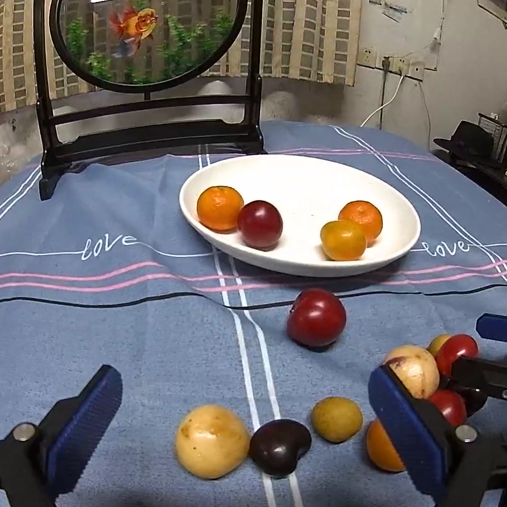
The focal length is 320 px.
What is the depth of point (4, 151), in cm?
91.1
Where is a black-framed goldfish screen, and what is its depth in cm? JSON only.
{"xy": [149, 20], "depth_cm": 33.1}
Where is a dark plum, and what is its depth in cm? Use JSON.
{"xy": [278, 445], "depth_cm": 13.4}
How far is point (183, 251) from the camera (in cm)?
29.0
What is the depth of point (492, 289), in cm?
25.1
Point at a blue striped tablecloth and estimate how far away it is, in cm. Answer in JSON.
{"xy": [89, 322], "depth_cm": 21.3}
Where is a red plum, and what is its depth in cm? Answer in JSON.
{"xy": [316, 318], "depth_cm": 19.2}
